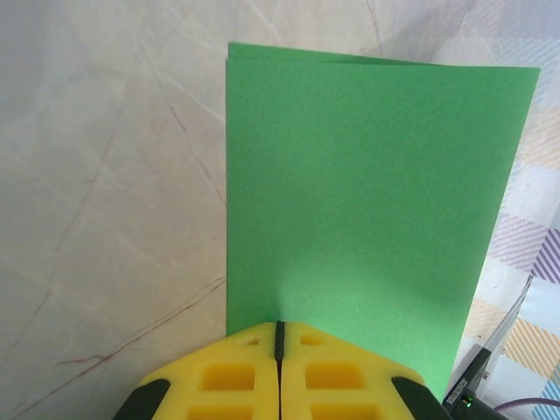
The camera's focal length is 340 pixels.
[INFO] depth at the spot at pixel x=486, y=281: 29.0cm
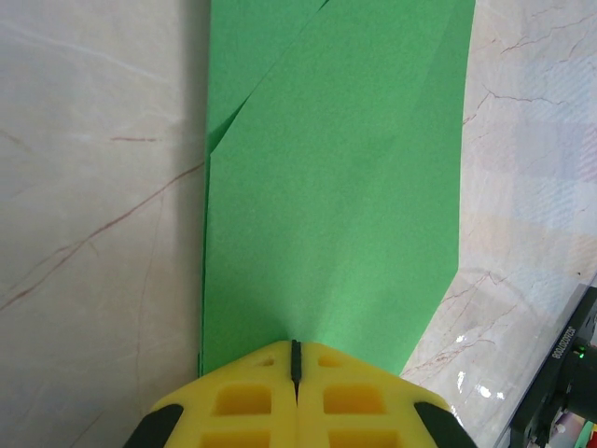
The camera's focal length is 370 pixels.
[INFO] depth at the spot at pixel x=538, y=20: 15.1cm
